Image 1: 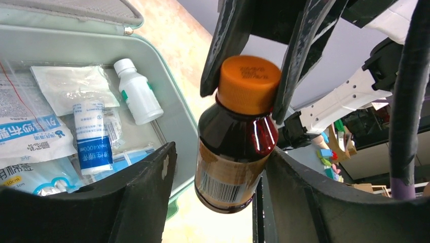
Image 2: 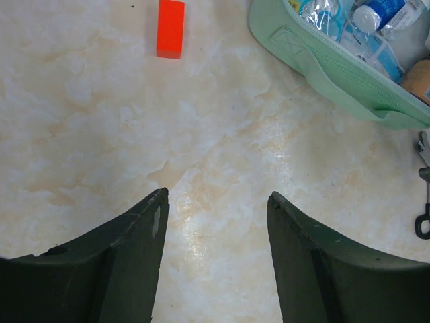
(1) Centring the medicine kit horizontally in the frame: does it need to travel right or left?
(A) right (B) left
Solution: B
